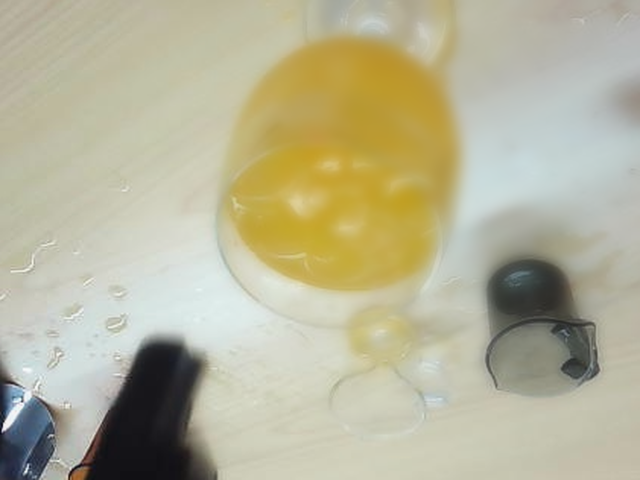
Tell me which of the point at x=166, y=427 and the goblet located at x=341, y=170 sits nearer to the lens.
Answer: the point at x=166, y=427
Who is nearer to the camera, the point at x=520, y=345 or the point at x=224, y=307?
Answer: the point at x=520, y=345
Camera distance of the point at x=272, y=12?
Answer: roughly 36.0 cm
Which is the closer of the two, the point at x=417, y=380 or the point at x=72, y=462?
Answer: the point at x=417, y=380
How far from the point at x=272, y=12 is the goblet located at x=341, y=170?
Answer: roughly 19.0 cm
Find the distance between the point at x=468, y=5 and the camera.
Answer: roughly 34.6 cm
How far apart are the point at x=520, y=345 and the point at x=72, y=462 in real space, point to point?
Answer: roughly 41.3 cm
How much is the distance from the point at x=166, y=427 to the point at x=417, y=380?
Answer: roughly 35.8 cm
